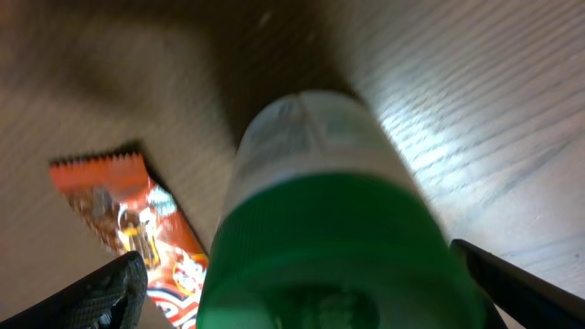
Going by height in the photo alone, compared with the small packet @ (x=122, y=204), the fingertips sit lower.
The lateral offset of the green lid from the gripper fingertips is 8 mm to the right.
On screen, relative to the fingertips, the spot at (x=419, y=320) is lower.
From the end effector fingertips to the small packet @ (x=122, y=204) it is 95 mm.
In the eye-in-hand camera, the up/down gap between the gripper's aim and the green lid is 31 mm up.
